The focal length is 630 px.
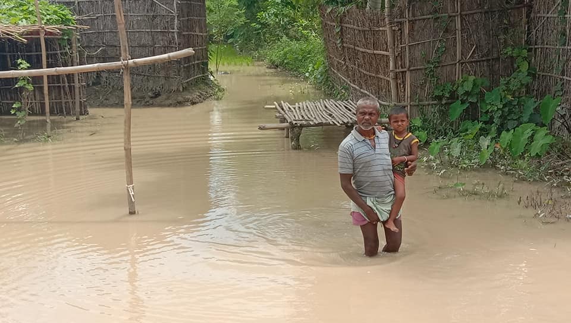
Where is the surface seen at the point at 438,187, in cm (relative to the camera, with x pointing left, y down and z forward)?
(-162, 28, 670)

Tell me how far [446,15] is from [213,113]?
5592mm

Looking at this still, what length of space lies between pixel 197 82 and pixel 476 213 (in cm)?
981

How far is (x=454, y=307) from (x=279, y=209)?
2616mm

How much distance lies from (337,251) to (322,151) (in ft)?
12.7

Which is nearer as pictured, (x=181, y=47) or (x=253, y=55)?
(x=181, y=47)

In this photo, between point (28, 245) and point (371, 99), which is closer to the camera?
point (371, 99)

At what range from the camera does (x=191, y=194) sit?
6.78m

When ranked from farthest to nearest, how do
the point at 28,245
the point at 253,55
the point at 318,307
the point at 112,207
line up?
1. the point at 253,55
2. the point at 112,207
3. the point at 28,245
4. the point at 318,307

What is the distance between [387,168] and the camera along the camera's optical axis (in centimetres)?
448

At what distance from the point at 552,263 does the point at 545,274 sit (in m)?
0.23

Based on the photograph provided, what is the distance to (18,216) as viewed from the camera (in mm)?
6105

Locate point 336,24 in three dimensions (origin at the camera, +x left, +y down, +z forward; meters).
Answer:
(-0.94, -2.52, 11.67)

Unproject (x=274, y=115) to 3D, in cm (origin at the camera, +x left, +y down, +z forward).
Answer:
(21, -88, 1212)

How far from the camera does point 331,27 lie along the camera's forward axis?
41.4ft

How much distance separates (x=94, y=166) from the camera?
26.5ft

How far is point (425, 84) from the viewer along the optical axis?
8570 mm

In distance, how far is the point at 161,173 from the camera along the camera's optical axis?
769 centimetres

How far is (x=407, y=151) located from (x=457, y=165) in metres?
2.99

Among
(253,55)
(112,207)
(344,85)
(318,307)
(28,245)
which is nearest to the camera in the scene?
(318,307)

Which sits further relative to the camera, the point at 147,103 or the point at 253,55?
the point at 253,55

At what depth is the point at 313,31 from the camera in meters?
20.7

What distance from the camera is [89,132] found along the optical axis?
10516 mm
